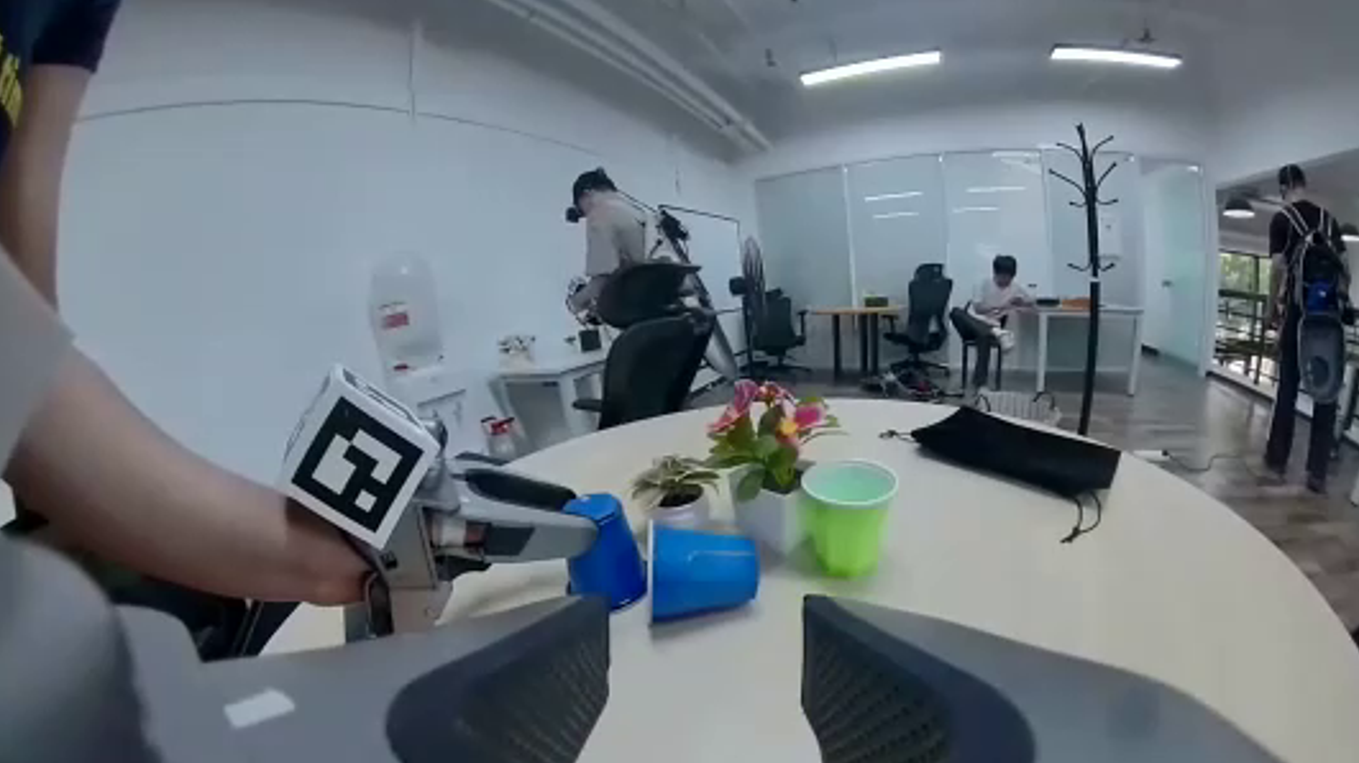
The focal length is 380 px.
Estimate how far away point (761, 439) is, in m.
0.291
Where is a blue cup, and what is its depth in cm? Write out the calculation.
Position in the image: (699, 569)
Edges: (705, 533), (705, 613)
Size in pixels = 613 - 533 = 80 px
True size ≈ 5.6 cm
Distance = focal length * true size / size in pixels = 380 * 5.6 / 80 = 26.6 cm
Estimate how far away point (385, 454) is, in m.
0.158
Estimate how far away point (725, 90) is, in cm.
354.8
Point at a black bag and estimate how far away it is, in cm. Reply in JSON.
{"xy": [1035, 457], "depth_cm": 38.1}
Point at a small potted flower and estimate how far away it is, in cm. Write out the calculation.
Position in the image: (671, 487)
Edges: (636, 482), (708, 500)
Size in pixels = sqrt((708 - 636)^2 + (500 - 482)^2) = 74 px
True size ≈ 6.8 cm
Distance = focal length * true size / size in pixels = 380 * 6.8 / 74 = 34.9 cm
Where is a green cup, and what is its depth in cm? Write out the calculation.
Position in the image: (853, 510)
Edges: (807, 518), (886, 518)
Size in pixels = 886 - 807 = 79 px
True size ≈ 5.8 cm
Distance = focal length * true size / size in pixels = 380 * 5.8 / 79 = 27.9 cm
